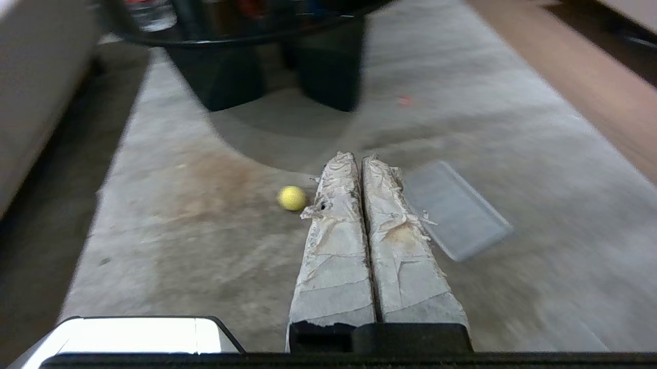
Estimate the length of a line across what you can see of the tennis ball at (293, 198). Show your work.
Physical size: about 7.8 cm
Opposite edges: (277, 198), (306, 198)
Apparent size = 306 - 277 = 29 px
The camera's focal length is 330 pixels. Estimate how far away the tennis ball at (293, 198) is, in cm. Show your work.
Distance = focal length * physical size / apparent size = 330 * 7.8 / 29 = 88.8 cm
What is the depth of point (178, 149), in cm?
112.6
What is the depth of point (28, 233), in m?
0.952
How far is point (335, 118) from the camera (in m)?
1.157
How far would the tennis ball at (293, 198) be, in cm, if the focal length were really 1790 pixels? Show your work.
Distance = focal length * physical size / apparent size = 1790 * 7.8 / 29 = 481.4 cm
